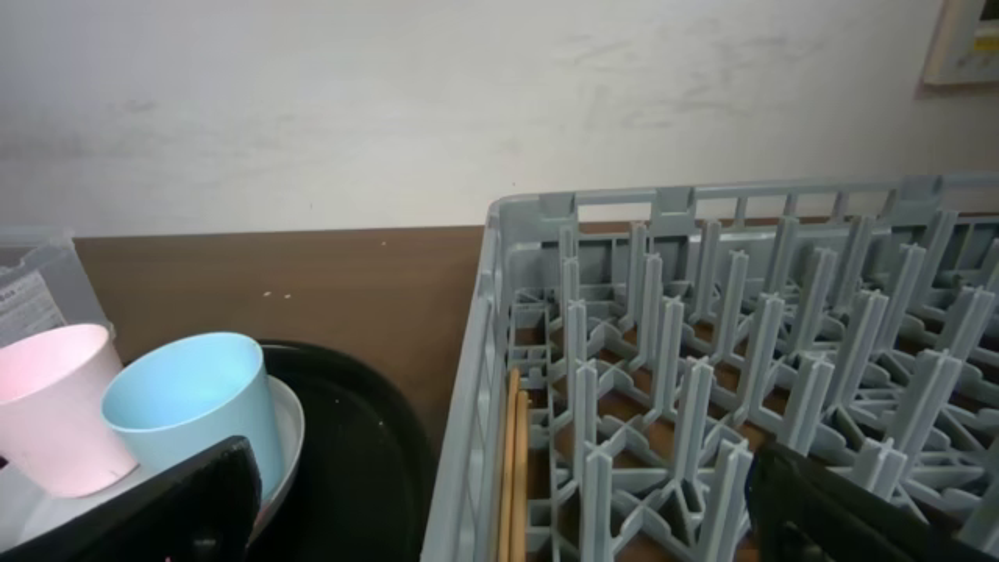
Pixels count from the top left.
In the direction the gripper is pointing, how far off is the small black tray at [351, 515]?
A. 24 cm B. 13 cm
B
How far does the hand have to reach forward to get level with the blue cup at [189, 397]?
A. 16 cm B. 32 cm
A
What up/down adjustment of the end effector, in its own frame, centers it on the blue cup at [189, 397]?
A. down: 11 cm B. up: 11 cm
A
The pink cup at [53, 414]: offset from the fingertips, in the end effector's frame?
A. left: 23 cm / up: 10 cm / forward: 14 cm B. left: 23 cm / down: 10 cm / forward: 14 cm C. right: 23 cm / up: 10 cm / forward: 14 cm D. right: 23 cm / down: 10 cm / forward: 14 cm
B
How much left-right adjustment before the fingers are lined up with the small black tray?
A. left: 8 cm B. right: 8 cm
A
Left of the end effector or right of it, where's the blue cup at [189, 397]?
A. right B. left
B
